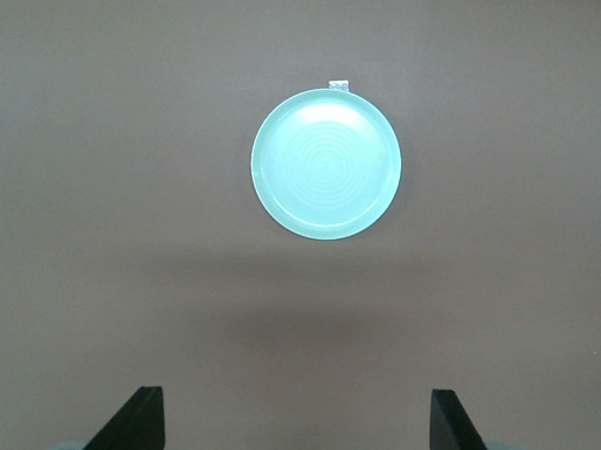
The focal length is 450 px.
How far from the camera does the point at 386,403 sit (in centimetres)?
62.0

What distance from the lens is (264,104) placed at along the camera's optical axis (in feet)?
1.854

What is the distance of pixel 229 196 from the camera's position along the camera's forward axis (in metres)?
0.584

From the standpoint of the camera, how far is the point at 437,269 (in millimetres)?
590

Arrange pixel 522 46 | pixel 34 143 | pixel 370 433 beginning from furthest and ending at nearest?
pixel 370 433 → pixel 34 143 → pixel 522 46

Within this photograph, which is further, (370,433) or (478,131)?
(370,433)

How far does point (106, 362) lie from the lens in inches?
24.50

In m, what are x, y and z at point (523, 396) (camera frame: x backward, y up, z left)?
(-0.613, -0.242, -0.313)

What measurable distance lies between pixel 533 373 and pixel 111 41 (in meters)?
0.701

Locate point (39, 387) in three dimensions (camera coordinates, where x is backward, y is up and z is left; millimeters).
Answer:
(-631, -221, 354)

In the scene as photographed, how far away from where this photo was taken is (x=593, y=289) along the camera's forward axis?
0.588 meters

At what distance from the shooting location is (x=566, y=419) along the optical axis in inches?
24.27

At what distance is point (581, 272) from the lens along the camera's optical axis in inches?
23.03

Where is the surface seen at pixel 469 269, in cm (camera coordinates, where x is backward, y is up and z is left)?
(-58.9, -5.9, -22.5)

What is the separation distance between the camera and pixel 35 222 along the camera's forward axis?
0.596 metres

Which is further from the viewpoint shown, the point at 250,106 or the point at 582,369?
the point at 582,369

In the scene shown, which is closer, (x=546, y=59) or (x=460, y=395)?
(x=546, y=59)

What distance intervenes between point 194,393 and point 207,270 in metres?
0.174

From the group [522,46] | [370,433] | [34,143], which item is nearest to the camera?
[522,46]

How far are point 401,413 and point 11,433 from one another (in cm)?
54.0

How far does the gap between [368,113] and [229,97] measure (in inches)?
6.80

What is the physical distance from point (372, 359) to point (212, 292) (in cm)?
23.4

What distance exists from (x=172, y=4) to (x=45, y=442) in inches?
23.93
